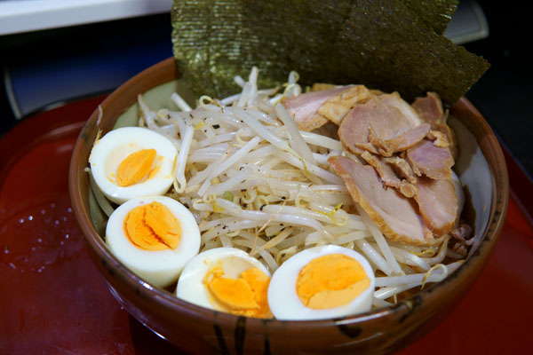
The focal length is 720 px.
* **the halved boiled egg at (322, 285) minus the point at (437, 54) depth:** -6.8 centimeters
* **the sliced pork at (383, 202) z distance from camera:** 32.2 centimeters
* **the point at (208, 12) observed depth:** 39.1 centimeters
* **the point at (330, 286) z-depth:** 28.3 centimeters
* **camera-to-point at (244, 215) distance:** 32.5 centimeters
